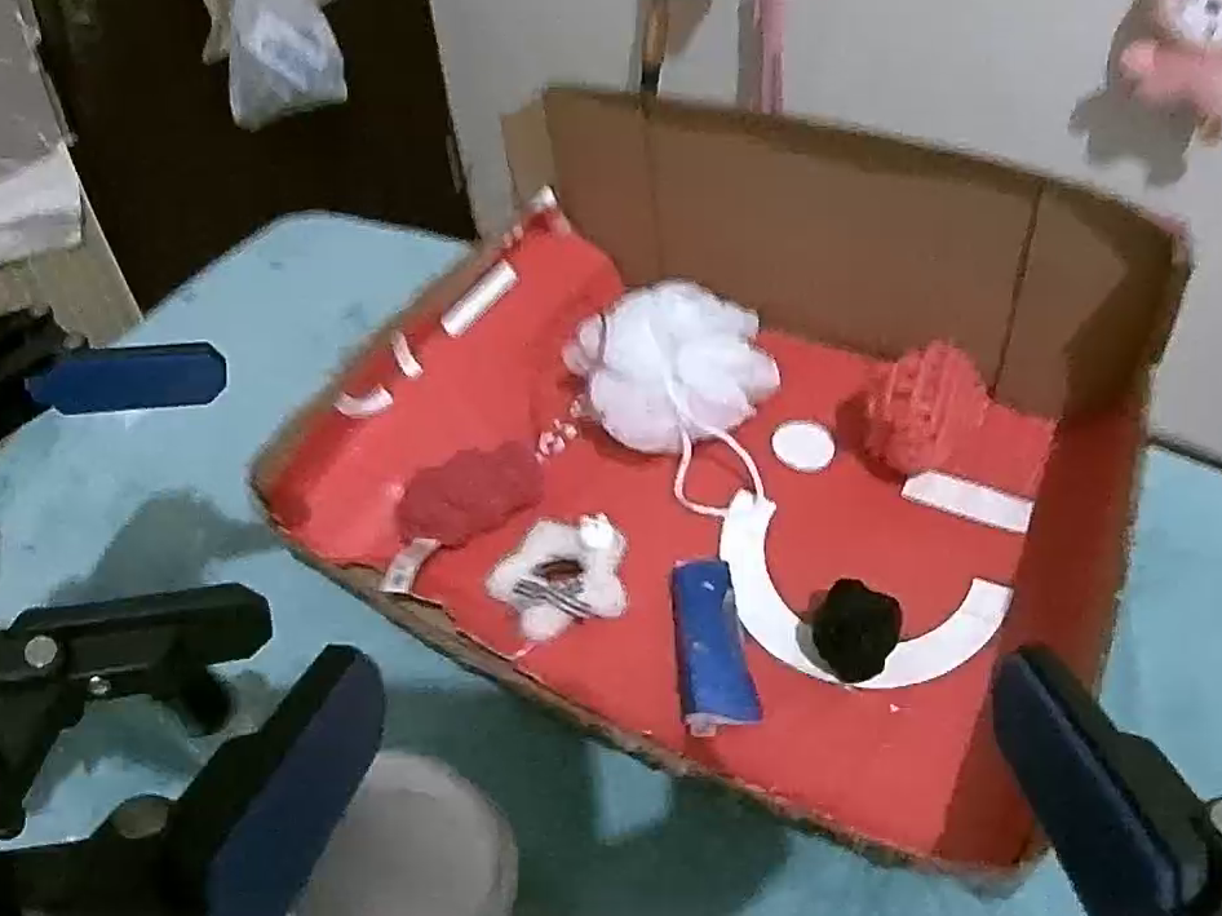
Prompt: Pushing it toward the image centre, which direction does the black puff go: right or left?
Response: left

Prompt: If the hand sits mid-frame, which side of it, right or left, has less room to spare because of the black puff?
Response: right

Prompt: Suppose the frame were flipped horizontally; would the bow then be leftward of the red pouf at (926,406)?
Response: no

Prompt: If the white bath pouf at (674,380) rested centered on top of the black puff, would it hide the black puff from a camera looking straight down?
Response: yes

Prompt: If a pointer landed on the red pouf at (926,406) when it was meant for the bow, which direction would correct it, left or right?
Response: left

